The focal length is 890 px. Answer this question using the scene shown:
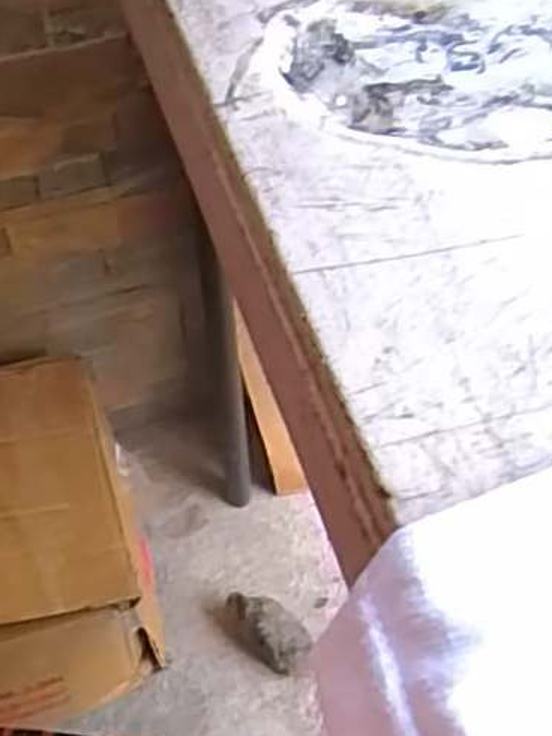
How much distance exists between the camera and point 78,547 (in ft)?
2.423

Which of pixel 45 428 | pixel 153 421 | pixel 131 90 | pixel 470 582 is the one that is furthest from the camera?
pixel 153 421

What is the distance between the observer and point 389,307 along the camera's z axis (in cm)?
19.7

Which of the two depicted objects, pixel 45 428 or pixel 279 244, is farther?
pixel 45 428

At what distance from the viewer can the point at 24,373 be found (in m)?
0.852

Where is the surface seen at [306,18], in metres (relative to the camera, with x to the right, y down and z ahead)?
(0.009, -0.105, 0.263)

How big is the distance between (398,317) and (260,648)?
745 mm

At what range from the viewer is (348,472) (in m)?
0.184

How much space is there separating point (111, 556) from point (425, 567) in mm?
612

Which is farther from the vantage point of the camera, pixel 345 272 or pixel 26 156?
pixel 26 156

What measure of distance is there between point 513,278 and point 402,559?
2.80 inches

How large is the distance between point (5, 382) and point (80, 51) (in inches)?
13.06

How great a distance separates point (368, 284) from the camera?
20.1 centimetres

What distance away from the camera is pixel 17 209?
746 millimetres

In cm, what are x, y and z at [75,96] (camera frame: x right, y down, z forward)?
(-15.7, -21.1, 68.0)

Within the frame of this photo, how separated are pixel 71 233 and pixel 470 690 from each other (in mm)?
698

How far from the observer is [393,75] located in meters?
0.251

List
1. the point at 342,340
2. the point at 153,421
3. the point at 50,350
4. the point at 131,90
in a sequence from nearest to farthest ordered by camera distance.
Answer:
the point at 342,340, the point at 131,90, the point at 50,350, the point at 153,421

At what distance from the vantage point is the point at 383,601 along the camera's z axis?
165mm

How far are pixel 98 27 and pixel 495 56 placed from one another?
46.0cm

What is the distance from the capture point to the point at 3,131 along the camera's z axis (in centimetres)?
68.3

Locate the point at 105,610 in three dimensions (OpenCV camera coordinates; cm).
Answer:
(-13.7, 19.3, 71.6)

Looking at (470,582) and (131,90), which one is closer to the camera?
(470,582)
